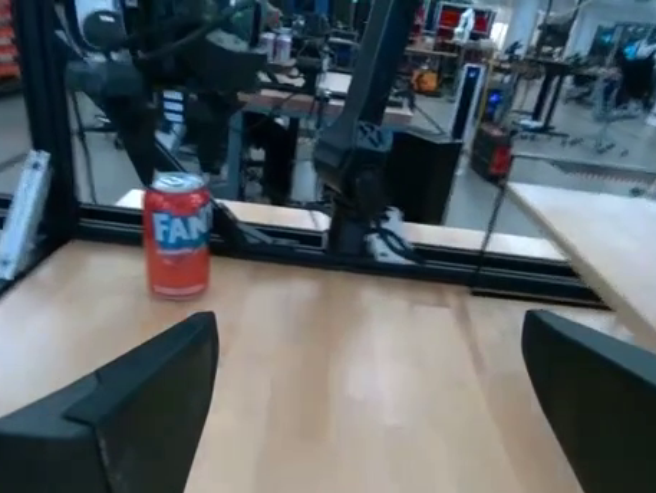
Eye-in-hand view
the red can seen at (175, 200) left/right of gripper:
Left.
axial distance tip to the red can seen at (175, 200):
33 centimetres.
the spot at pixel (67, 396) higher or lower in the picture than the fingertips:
Lower.
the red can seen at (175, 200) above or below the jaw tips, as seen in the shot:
Above.
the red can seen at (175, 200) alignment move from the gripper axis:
15 centimetres to the left, 5 centimetres down.
